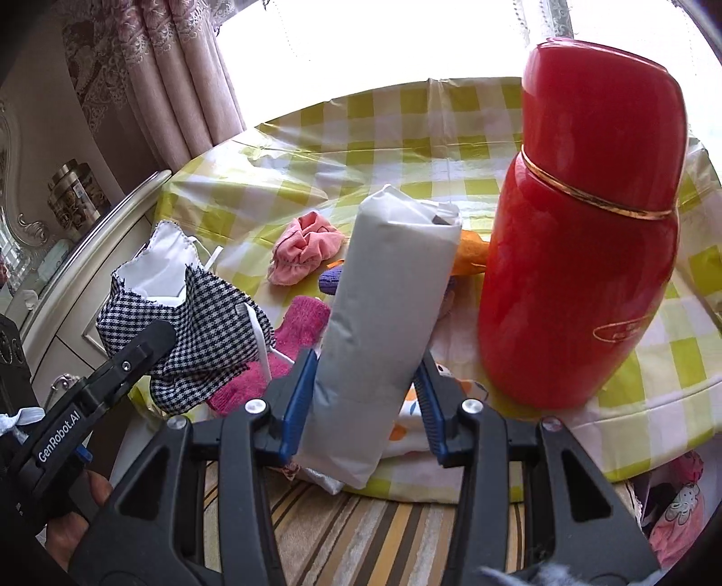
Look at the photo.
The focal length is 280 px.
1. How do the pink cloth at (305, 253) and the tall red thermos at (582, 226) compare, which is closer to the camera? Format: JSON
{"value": "tall red thermos"}
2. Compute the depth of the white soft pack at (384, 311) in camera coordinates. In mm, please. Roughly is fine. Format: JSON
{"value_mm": 95}
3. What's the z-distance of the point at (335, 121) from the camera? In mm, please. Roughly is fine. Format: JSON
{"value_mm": 514}
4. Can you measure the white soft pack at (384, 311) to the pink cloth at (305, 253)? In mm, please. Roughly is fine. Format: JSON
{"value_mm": 240}
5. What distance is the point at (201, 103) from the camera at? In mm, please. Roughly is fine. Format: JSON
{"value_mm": 398}
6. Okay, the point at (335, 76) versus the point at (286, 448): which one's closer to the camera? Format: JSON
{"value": "point at (286, 448)"}
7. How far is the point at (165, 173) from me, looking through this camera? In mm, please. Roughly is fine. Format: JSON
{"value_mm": 386}
